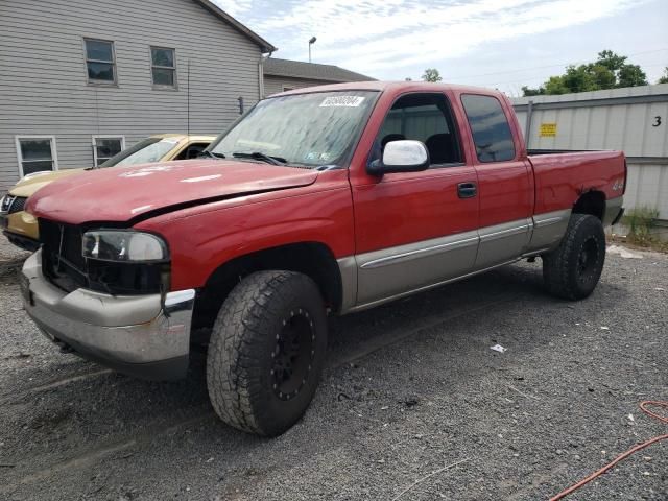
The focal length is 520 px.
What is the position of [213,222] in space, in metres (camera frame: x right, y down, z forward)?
(-0.57, -0.13, 2.48)

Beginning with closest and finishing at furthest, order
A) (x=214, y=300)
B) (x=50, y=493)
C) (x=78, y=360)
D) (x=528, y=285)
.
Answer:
(x=50, y=493)
(x=214, y=300)
(x=78, y=360)
(x=528, y=285)

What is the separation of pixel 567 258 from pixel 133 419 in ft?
13.0

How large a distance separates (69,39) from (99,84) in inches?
48.6

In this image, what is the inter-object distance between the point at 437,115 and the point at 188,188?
218 cm

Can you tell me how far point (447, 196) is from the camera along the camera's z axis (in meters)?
3.68

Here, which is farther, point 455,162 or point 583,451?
point 455,162

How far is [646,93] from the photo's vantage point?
878 cm

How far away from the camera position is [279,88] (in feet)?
70.4

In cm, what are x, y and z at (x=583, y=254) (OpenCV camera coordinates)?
(247, 4, 519)

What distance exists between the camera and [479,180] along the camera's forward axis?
393 centimetres

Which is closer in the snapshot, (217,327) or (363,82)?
(217,327)

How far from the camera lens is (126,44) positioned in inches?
564

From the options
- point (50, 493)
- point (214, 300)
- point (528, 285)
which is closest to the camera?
point (50, 493)

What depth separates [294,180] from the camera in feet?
9.53

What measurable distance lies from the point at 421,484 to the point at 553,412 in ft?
3.58

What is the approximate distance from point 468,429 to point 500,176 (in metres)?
2.05

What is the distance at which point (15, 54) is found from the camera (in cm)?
1252

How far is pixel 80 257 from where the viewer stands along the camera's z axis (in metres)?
2.69

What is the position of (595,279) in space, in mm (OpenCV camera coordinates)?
(2642, 290, 5301)

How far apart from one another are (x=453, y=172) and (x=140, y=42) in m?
13.6

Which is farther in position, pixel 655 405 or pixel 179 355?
pixel 655 405

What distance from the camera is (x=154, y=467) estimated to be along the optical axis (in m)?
2.60
